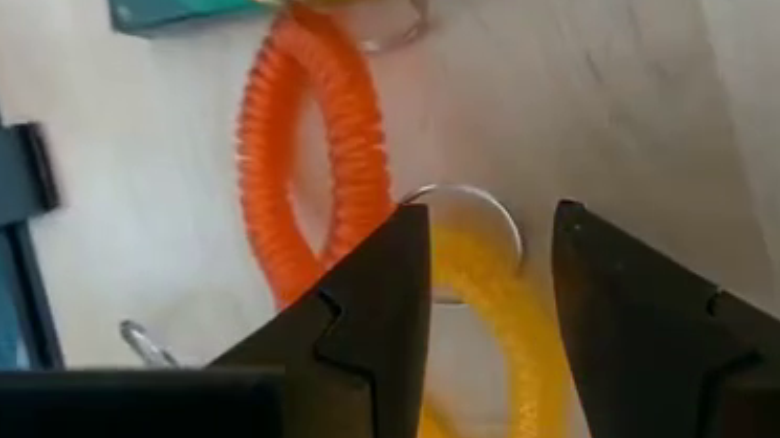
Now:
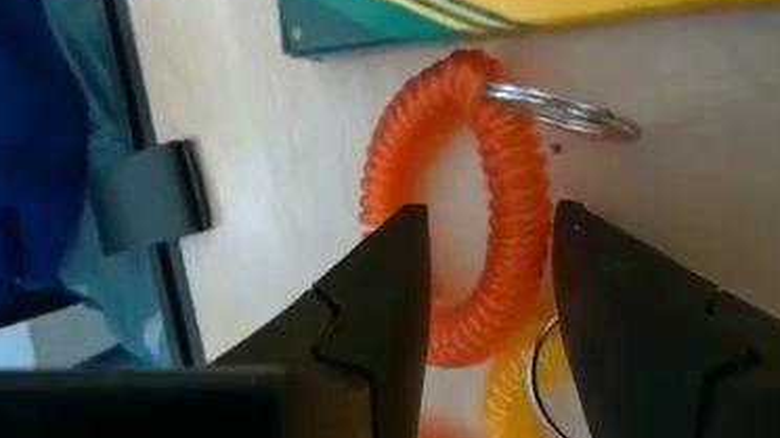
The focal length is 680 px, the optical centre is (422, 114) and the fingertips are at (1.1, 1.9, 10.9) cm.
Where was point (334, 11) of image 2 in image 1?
out of view
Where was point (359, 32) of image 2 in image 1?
[177, 8]
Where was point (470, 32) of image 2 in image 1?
[269, 2]
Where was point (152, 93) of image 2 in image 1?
out of view
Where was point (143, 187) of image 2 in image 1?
out of view
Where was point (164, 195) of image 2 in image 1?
[11, 178]
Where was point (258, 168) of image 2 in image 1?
[101, 148]
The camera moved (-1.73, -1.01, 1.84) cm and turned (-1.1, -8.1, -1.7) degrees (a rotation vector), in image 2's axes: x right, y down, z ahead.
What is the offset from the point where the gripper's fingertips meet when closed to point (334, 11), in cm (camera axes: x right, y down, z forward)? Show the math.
Same point in image 1: out of view, so can't triangulate
Depth ≈ 11.9 cm
Right of the camera = (x − centre x) × depth ÷ focal length = (334 − 422) × 11.9 ÷ 680 = -1.5 cm
Down from the camera = (y − centre y) × depth ÷ focal length = (11 − 114) × 11.9 ÷ 680 = -1.8 cm
From the fingertips = (right, down, depth) − fingertips = (-1.5, -1.8, 11.9) − (1.1, 1.9, 10.9) = (-2.6, -3.7, 1.0) cm
Between the fingers? no
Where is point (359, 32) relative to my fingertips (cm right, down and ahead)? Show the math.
Same point in image 1: (177, 8)
Lens distortion: small
Without the rotation = (177, 8) rotated by (1.1, 8.1, 1.7) degrees = (284, -7)
Parallax in x = 284 − 359 = -75 px
Pixels from centre = 284 − 422 = -138 px
Depth = (focal length × move right − pixels from centre × move ahead) ÷ parallax = (680 × (-1.73) − (-138) × 1.84) ÷ (-75) = (-1176.4 − (-253.92)) ÷ (-75) = -922.48 ÷ (-75) = 12.3 cm
Right of the camera = (x − centre x) × depth ÷ focal length = (359 − 422) × 12.3 ÷ 680 = -1.1 cm
Down from the camera = (y − centre y) × depth ÷ focal length = (32 − 114) × 12.3 ÷ 680 = -1.5 cm
From the fingertips = (right, down, depth) − fingertips = (-1.1, -1.5, 12.3) − (1.1, 1.9, 10.9) = (-2.2, -3.4, 1.4) cm
Between the fingers? no
